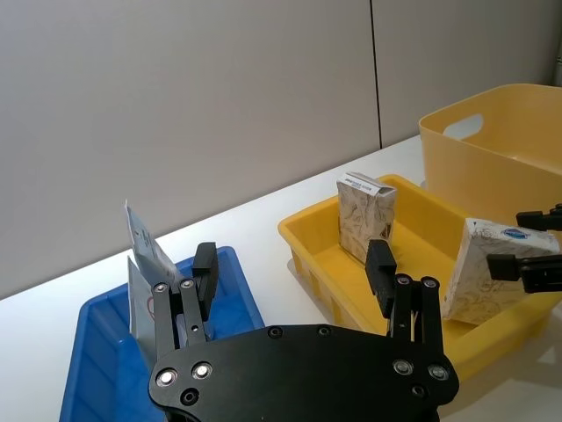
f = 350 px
Given the surface at (306, 299) and the surface at (152, 141), return the one closer to the camera. Tell me briefly.
The surface at (306, 299) is closer to the camera.

Going by depth from the camera, is the surface at (274, 129) the nearer one relative to the surface at (73, 214)? Return a boolean.
false

In this picture, how far from the camera is the surface at (270, 191) in meters? Tell me briefly.
0.638 meters from the camera.

Camera-to-surface at (292, 76) range in meters? Tell me briefly.
It's 0.548 meters away.

What's the spatial distance between the surface at (73, 214) and the surface at (68, 84) in meters? Tell me briefly.
Close to 0.180 meters.

does the surface at (68, 84) sit further than 0.2 meters away from the lens
Return a boolean.
true

